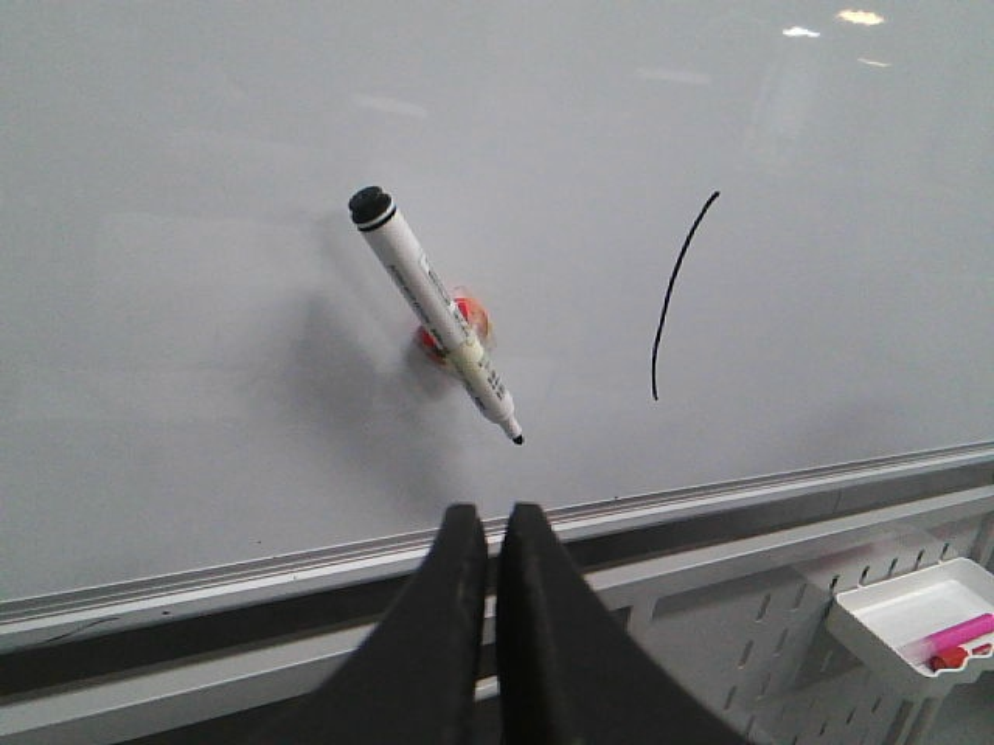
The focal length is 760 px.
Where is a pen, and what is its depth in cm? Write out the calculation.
Location: (378, 218)
Opposite edges: (424, 327), (457, 306)
Apparent size = √((457 - 424)² + (327 - 306)²) = 39 px
Real size ≈ 1.4 cm
Distance = focal length × real size / apparent size = 760 × 1.4 / 39 = 27.3 cm
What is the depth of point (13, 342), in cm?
23.4
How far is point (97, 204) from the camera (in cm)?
23.2
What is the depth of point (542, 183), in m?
0.31
